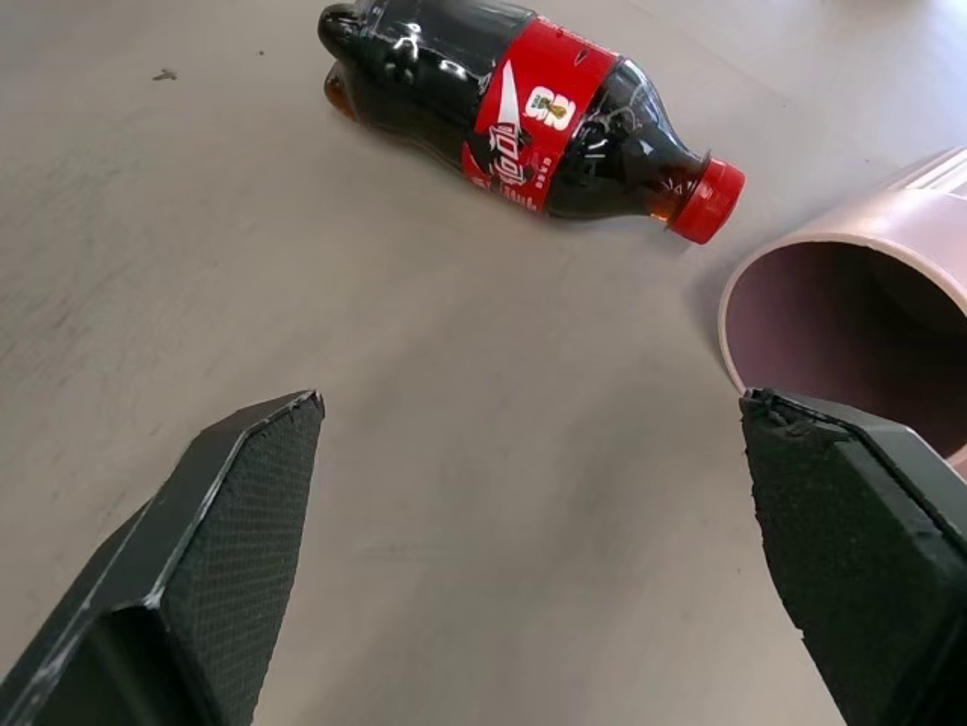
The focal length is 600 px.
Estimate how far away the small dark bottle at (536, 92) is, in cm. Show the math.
Physical size: about 6.1 cm
Edge pixels: (489, 187), (567, 32)
Size in pixels = sqrt((567 - 489)^2 + (187 - 32)^2) = 174 px
Distance = focal length * physical size / size in pixels = 600 * 6.1 / 174 = 21.0 cm
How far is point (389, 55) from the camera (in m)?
0.211
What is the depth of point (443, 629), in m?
0.161
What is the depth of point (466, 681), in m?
0.155
